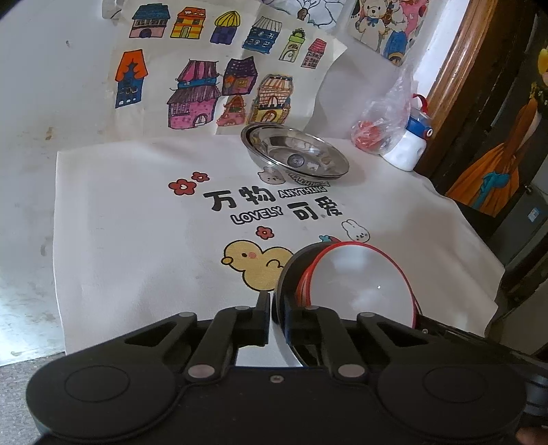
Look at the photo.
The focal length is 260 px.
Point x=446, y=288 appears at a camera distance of 29.7 cm.
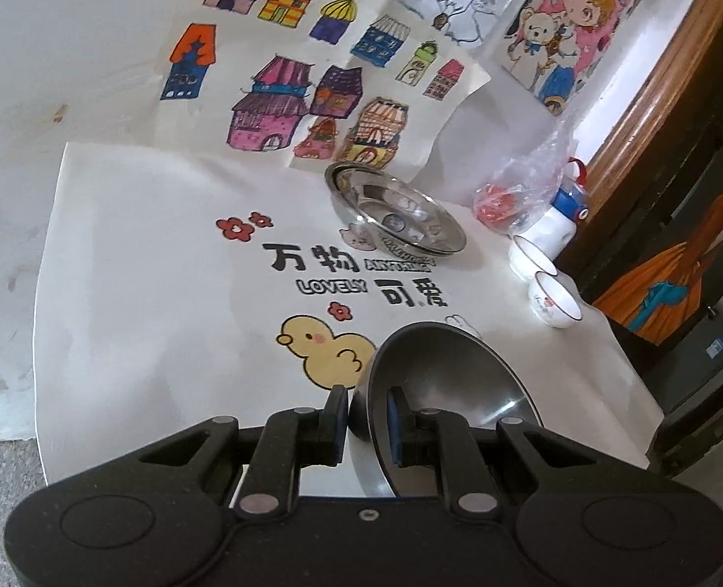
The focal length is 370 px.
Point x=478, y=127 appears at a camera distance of 50.5 cm.
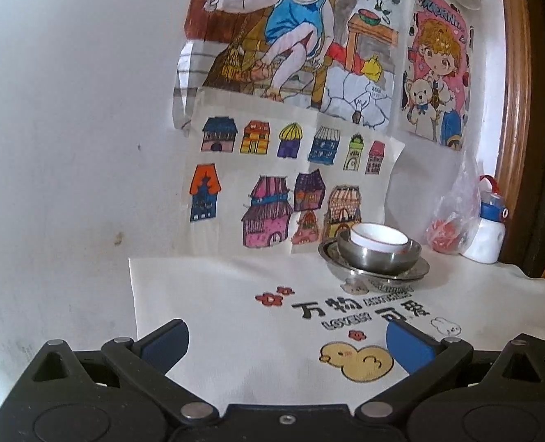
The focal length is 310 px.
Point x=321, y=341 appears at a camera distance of 27.4 cm.
